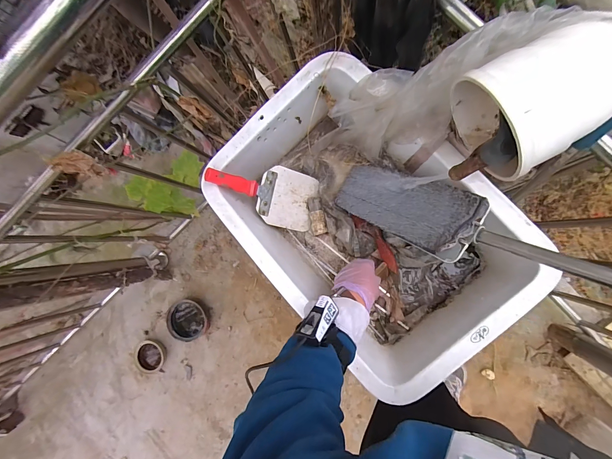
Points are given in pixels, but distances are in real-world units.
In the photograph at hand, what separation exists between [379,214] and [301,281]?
0.692 feet

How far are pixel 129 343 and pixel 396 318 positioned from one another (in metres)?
1.241

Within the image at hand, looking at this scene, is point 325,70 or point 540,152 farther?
point 325,70

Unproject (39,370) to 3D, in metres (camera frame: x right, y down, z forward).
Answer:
(-1.160, 0.615, 1.270)

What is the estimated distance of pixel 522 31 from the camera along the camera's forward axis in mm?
333

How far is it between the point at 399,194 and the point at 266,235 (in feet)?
0.941

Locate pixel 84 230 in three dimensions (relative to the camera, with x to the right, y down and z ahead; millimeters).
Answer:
(-631, 2, 834)

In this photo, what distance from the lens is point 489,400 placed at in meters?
1.084

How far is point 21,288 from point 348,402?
1.103 meters

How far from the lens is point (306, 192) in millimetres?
710

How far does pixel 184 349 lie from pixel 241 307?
30.4 cm

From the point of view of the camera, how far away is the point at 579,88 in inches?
10.06

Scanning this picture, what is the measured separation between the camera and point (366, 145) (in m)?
0.622

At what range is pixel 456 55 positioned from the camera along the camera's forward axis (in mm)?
372

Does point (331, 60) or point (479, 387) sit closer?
point (331, 60)

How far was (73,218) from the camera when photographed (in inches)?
31.08

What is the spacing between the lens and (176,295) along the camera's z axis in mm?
1311

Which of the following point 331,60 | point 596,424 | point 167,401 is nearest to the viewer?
point 331,60

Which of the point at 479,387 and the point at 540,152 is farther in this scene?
the point at 479,387

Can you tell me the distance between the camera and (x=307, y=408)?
0.959 feet

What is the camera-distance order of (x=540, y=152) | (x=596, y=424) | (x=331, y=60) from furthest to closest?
(x=596, y=424) → (x=331, y=60) → (x=540, y=152)

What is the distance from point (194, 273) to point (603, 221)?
2472mm

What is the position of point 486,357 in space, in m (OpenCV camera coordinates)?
(0.668, 0.473, 1.081)
